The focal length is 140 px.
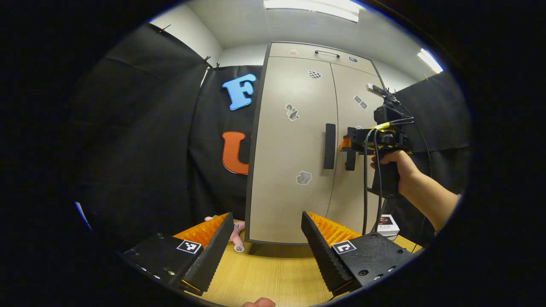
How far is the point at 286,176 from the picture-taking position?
0.364 m

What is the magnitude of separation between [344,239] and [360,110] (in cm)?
42.3

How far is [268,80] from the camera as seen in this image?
1.230 ft

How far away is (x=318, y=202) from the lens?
34.8 cm

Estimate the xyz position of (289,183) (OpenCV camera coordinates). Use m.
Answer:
(0.046, 0.088, 0.363)

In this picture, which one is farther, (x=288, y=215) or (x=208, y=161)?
(x=208, y=161)

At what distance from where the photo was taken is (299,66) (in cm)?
37.4

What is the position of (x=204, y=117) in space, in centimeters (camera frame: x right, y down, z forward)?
(-42.4, -26.7, 74.7)

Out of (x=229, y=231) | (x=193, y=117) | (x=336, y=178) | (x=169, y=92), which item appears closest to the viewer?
(x=229, y=231)

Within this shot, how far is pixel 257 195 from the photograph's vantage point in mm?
367

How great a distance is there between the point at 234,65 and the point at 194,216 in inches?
52.18

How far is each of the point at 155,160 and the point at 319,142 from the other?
0.701 m

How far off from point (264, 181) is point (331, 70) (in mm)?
487

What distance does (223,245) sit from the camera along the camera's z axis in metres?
0.091

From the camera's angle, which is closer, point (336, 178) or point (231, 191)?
point (336, 178)

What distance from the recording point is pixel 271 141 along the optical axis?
1.212 ft

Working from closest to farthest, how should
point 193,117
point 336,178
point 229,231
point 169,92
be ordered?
point 229,231 → point 336,178 → point 169,92 → point 193,117

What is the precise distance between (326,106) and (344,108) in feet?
0.200

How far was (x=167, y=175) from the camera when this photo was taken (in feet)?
1.778

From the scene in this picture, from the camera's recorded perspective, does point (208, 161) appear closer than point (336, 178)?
No

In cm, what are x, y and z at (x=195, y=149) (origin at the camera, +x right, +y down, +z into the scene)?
(-46.6, -3.9, 73.3)

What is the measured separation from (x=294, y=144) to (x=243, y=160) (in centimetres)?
46.8

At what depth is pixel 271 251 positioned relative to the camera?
1.537 ft
